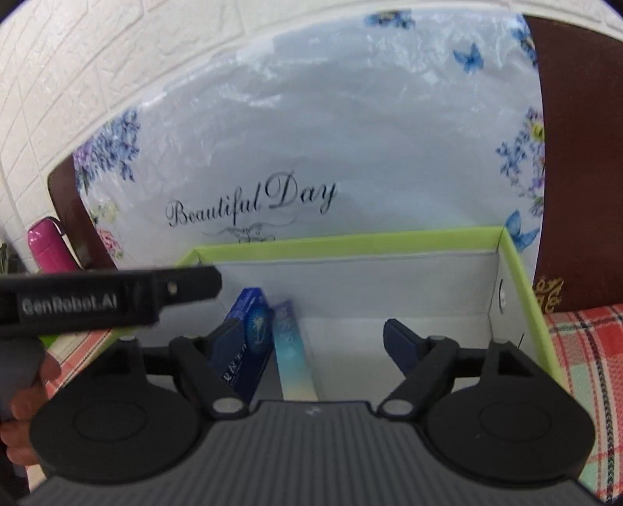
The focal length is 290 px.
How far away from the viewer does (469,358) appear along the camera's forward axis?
7.8 cm

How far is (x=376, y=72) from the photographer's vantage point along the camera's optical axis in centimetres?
15.1

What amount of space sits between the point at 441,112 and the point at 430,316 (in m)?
0.16

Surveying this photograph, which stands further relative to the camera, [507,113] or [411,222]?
[411,222]

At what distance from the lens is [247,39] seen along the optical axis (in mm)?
176

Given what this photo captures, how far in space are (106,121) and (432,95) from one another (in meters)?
0.32

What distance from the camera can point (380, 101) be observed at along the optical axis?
16.1 cm

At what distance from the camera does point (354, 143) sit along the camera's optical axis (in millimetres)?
180

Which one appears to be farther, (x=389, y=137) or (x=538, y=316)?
(x=389, y=137)

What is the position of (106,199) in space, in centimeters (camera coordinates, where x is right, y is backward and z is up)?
(-24.4, -27.7, 6.2)

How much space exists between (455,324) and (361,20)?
0.777 feet

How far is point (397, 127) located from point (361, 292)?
0.13 meters

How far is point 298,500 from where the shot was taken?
0.106 ft

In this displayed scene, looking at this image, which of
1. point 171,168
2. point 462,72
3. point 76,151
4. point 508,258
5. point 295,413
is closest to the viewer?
point 295,413

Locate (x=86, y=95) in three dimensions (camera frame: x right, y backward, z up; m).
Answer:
(-0.280, -0.237, 0.193)

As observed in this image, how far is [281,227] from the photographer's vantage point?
0.23 metres

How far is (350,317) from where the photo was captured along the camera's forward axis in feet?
0.83

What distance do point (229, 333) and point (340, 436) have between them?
0.08 meters

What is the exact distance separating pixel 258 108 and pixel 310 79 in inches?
1.68

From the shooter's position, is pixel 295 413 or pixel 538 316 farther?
pixel 538 316

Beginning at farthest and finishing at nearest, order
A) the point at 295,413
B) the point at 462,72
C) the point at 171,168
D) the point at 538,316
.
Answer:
the point at 171,168, the point at 462,72, the point at 538,316, the point at 295,413

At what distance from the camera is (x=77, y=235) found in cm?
35.8

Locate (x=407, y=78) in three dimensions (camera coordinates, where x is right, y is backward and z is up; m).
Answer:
(0.058, -0.148, 0.107)
